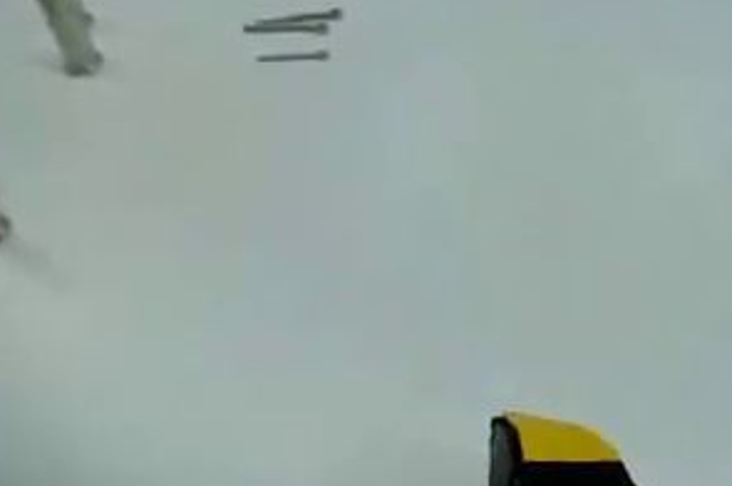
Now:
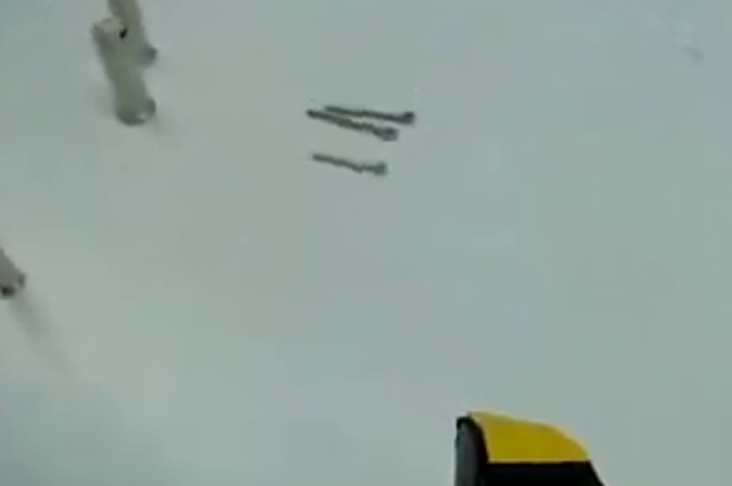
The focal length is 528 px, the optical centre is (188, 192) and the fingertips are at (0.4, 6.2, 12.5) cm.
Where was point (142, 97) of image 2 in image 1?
[89, 51]
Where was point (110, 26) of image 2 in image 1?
out of view
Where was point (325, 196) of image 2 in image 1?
[272, 91]
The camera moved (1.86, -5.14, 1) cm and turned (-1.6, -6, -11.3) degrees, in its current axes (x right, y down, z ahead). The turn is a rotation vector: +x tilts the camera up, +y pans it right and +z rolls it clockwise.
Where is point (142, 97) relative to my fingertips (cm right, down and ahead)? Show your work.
Match in image 1: (89, 51)
Lens distortion: too large to triangulate
Depth ≈ 31.6 cm
Right of the camera = (x - centre x) · depth / focal length = (142 - 188) · 31.6 / 528 = -2.8 cm
Down from the camera = (y - centre y) · depth / focal length = (97 - 192) · 31.6 / 528 = -5.7 cm
Offset = (right, down, depth) - fingertips = (-2.8, -5.7, 31.6) - (0.4, 6.2, 12.5) = (-3.2, -11.9, 19.1) cm
Would the fingertips close on that exact spot? no
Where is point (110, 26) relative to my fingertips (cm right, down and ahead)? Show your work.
Match in image 1: out of view, so can't triangulate
Depth ≈ 28.3 cm
Right of the camera ≈ -4.4 cm
Down from the camera ≈ -9.3 cm
Offset = (right, down, depth) - fingertips = (-4.4, -9.3, 28.3) - (0.4, 6.2, 12.5) = (-4.8, -15.5, 15.8) cm
Would the fingertips close on that exact spot? no
